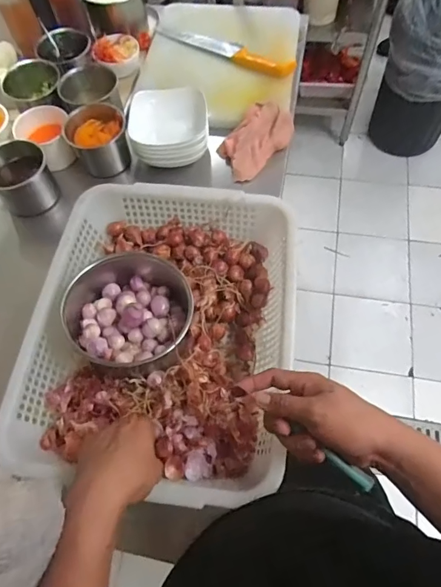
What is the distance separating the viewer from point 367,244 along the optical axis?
1640 millimetres

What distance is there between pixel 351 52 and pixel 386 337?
1.195m

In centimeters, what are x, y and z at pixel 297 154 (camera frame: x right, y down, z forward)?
(38.9, -70.0, 202.6)

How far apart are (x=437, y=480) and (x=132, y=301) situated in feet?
1.399

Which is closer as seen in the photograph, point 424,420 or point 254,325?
point 254,325

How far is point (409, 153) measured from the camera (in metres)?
1.857

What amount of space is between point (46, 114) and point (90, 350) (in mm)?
512

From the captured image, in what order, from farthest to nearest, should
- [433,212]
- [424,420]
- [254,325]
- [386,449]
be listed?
[433,212]
[424,420]
[254,325]
[386,449]

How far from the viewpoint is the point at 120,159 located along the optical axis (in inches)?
32.02

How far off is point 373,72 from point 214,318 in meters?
1.663

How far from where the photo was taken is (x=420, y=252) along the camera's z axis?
1.637 meters

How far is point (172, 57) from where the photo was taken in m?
0.927

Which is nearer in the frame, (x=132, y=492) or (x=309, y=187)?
(x=132, y=492)

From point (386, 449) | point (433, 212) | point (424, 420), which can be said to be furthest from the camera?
point (433, 212)

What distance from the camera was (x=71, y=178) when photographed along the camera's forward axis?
2.696ft

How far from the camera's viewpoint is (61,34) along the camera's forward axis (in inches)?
34.20

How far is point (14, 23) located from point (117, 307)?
659 millimetres

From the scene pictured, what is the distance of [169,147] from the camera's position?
75.9 centimetres

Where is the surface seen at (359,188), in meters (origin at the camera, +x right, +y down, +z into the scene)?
(0.653, -0.494, 1.892)

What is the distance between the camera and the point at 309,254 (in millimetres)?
1668

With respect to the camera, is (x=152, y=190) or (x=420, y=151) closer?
(x=152, y=190)

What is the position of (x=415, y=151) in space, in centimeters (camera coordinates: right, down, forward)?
(88.3, -64.2, 181.9)

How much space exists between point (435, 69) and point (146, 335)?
4.895 ft
